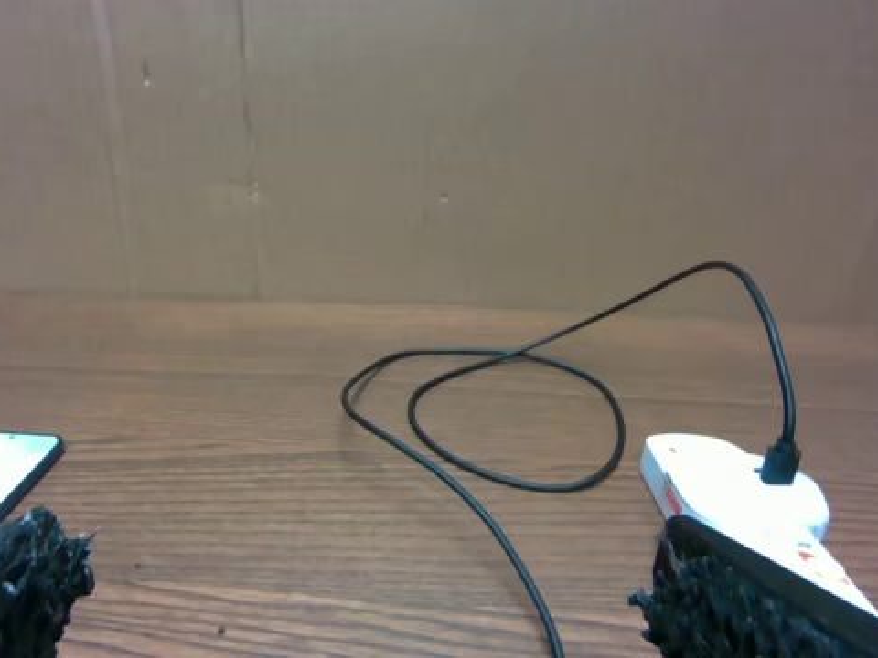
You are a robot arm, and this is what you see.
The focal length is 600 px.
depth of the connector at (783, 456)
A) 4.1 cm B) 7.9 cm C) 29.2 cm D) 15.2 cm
C
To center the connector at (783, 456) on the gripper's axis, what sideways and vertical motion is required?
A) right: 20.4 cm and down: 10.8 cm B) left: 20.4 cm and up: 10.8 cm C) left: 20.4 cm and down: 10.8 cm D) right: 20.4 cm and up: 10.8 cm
A
